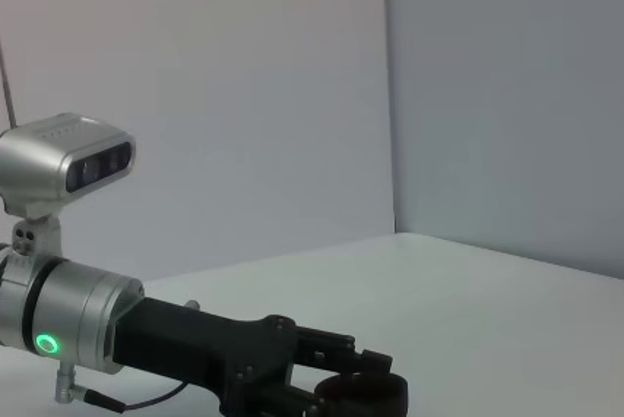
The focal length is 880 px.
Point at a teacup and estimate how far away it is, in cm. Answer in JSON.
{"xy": [368, 411], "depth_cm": 46.3}
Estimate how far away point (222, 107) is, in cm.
88.4
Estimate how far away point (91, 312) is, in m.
0.482
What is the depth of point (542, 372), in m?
0.559
